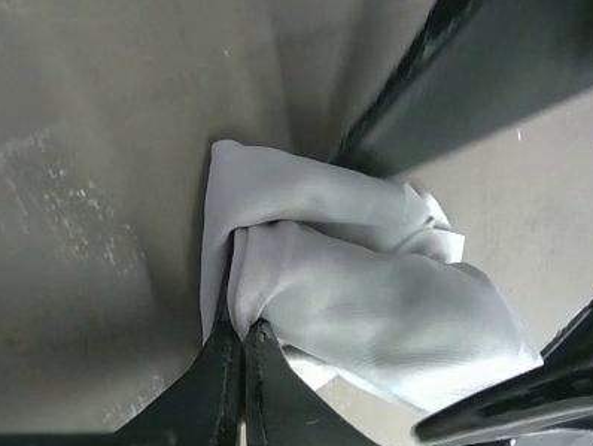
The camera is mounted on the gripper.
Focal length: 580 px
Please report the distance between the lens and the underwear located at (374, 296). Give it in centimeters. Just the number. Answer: 13.9
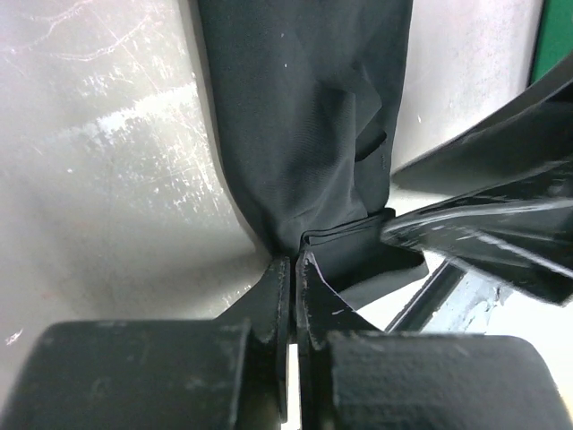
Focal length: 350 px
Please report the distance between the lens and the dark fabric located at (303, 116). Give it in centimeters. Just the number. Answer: 13.3
